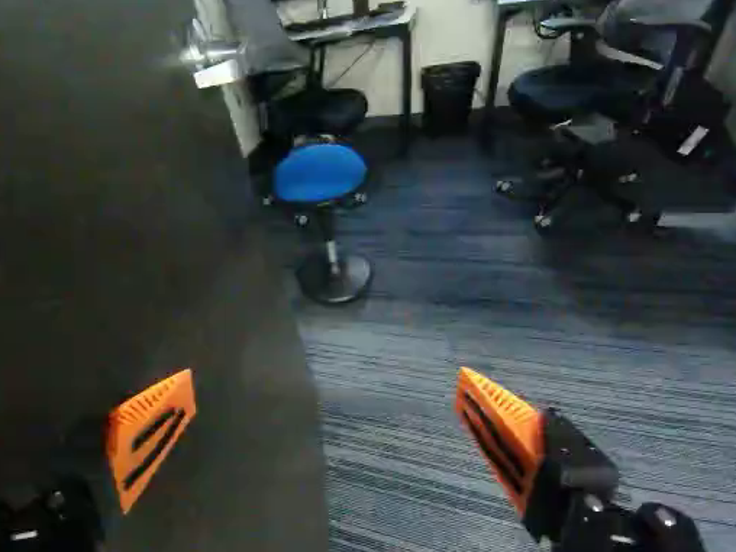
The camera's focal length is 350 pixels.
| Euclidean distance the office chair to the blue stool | 1.07 m. |
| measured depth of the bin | 2.27 m. |
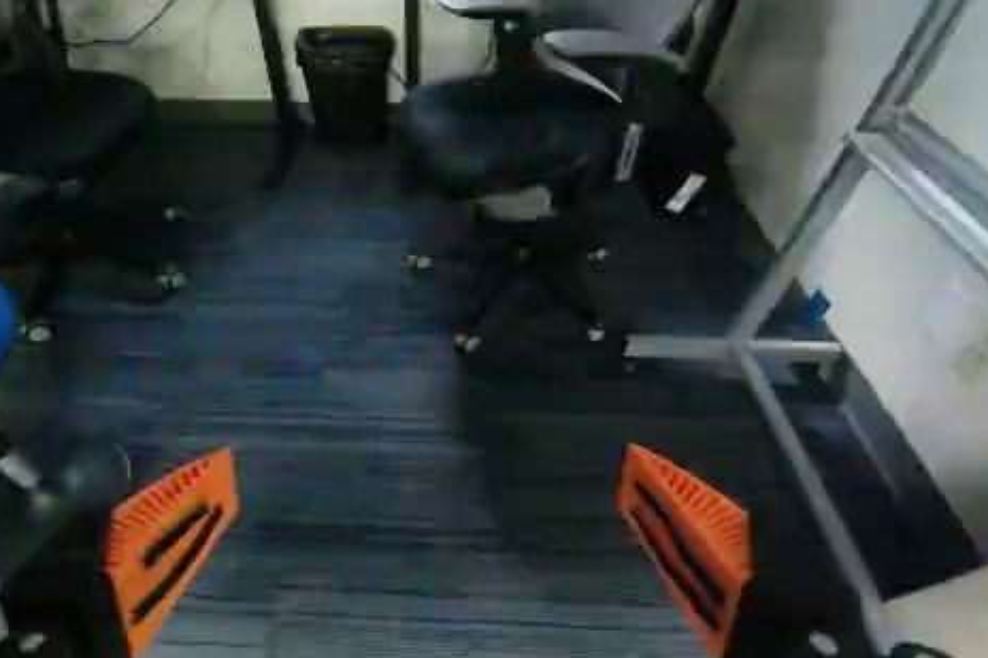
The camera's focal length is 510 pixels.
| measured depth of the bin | 1.96 m. |
